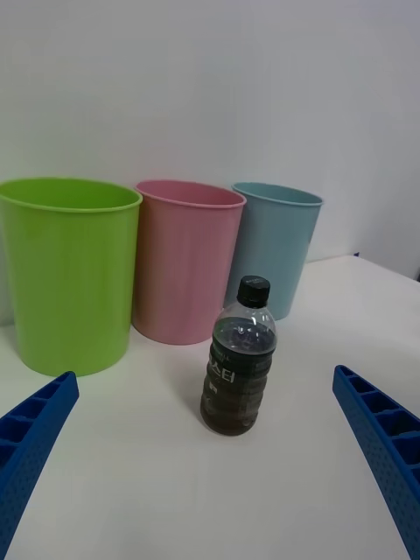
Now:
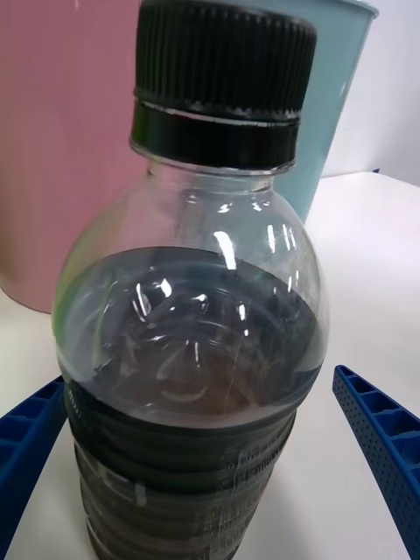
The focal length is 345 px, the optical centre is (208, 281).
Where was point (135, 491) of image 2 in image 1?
[231, 376]
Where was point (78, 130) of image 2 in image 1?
[193, 267]
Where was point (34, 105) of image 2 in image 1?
[179, 259]
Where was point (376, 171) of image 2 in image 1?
[356, 254]
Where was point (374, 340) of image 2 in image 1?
[324, 363]
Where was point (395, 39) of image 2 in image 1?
[357, 178]
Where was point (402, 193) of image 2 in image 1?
[369, 274]
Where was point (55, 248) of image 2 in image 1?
[173, 312]
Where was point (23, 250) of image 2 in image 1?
[158, 312]
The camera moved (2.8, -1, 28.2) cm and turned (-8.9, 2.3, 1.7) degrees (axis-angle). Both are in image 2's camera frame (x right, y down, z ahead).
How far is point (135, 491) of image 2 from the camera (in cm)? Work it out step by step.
Same point in image 1: (231, 376)
Lens distortion: small
Corrected for the turn = (231, 376) rotated by (8.9, -2.3, -1.7) degrees = (219, 320)
Shift in y = 320 − 491 = -171 px
Pixels from centre = 320 − 281 = 39 px
Depth = (focal length × move down − pixels from centre × move ahead) ÷ shift = (345 × (-1) − 39 × 28.2) ÷ (-171) = (-345 − 1099.8) ÷ (-171) = -1444.8 ÷ (-171) = 8.4 cm
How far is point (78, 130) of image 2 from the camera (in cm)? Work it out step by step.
Same point in image 1: (193, 267)
Lens distortion: small
Corrected for the turn = (193, 267) rotated by (8.9, -2.3, -1.7) degrees = (177, 213)
Shift in x = 177 − 78 = 99 px
Pixels from centre = 177 − 208 = -31 px
Depth = (focal length × move right − pixels from centre × move ahead) ÷ shift = (345 × 2.8 − (-31) × 28.2) ÷ 99 = (966 − (-874.2)) ÷ 99 = 1840.2 ÷ 99 = 18.6 cm
